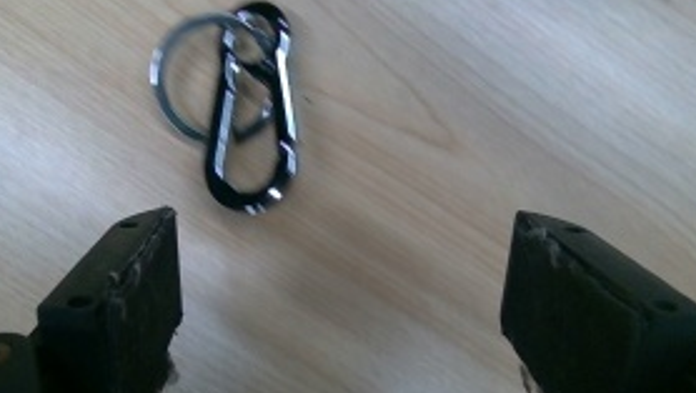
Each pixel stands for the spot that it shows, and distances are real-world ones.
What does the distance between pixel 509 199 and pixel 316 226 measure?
0.158 feet

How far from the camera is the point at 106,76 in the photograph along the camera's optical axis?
0.129 meters

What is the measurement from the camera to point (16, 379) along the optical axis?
0.058 metres

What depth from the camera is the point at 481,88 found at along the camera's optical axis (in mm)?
136

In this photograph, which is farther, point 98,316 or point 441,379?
point 441,379

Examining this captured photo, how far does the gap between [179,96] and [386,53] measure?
51mm

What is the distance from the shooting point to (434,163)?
13.7cm

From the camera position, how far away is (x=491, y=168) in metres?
0.138

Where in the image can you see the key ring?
[194, 76]

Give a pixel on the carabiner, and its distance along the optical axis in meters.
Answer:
[254,116], 0.132 meters

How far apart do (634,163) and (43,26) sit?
14.8cm

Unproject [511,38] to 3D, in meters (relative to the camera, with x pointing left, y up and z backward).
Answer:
(-0.039, 0.037, -0.136)

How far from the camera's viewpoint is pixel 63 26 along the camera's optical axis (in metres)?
0.127

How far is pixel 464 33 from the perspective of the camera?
0.135m

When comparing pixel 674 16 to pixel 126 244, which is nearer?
pixel 126 244

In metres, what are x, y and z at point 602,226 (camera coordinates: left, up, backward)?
(-0.063, -0.008, -0.141)

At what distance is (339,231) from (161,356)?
6.3 cm

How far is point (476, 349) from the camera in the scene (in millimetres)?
142

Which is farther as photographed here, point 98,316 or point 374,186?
point 374,186
